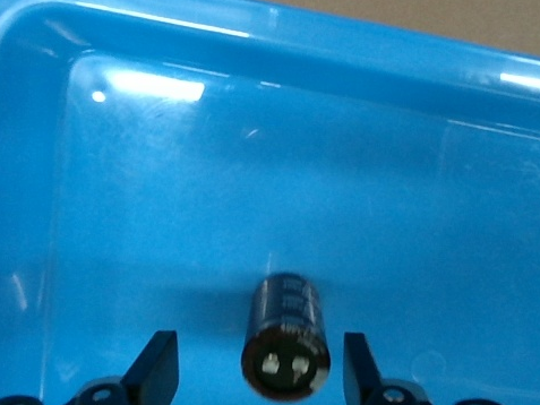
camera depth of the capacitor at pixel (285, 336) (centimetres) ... 14
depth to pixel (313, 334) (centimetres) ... 15
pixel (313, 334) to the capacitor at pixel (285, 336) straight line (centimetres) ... 1
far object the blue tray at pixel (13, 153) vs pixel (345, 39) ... blue tray at pixel (13, 153)
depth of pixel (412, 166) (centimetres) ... 18
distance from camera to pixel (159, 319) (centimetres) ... 19
